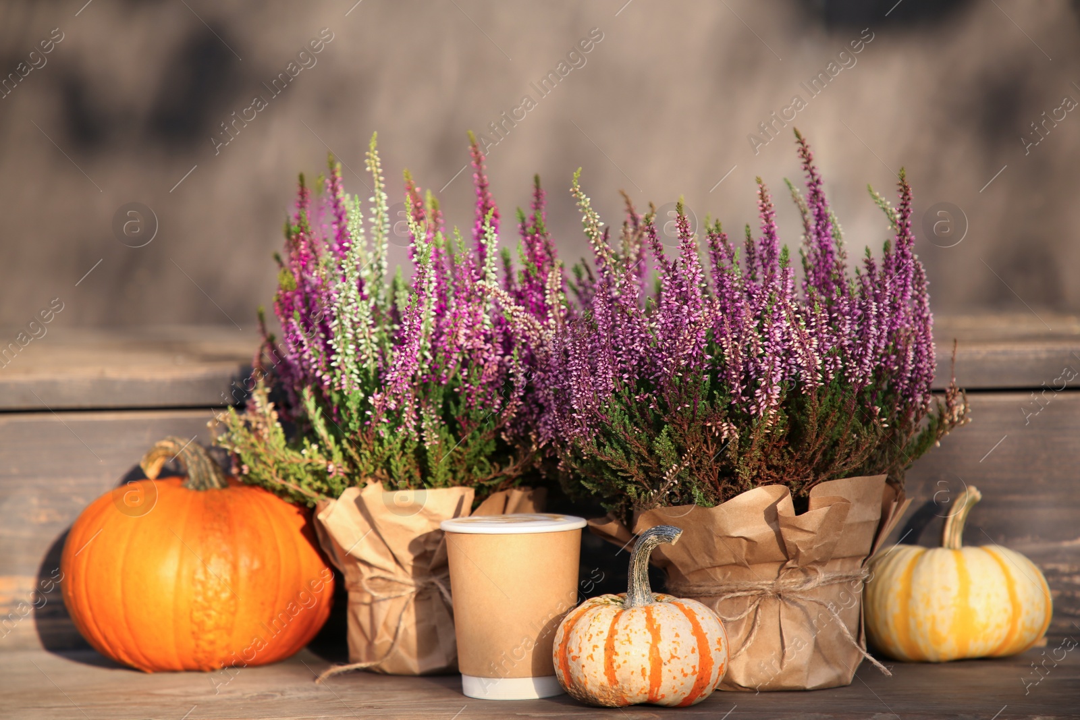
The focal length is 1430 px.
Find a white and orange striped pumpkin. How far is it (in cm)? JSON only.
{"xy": [955, 597], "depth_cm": 78.6}
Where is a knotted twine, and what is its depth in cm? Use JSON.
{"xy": [782, 595], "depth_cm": 72.8}
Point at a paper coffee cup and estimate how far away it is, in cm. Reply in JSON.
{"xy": [511, 598], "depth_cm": 72.0}
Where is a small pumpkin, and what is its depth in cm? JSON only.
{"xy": [194, 569], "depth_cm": 79.6}
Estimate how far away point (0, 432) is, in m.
0.902
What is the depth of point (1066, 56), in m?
1.072
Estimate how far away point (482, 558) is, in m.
0.718
